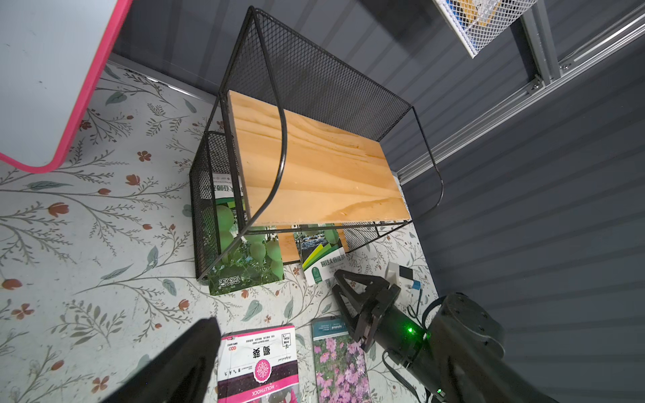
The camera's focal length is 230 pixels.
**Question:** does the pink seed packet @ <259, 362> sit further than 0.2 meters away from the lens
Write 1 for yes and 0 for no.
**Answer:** 1

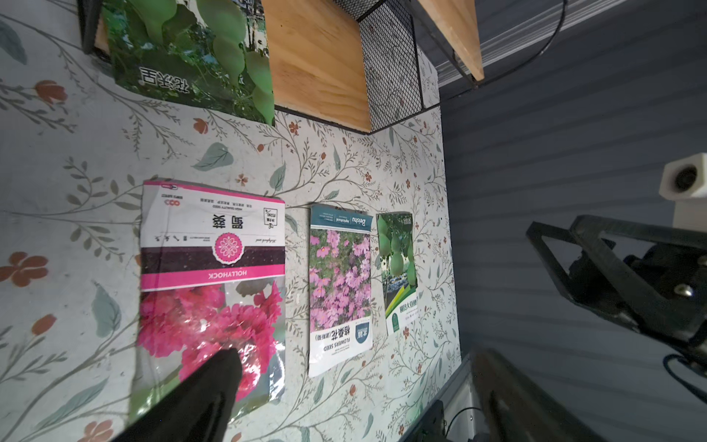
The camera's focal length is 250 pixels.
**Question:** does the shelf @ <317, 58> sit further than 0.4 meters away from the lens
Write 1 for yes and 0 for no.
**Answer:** 0

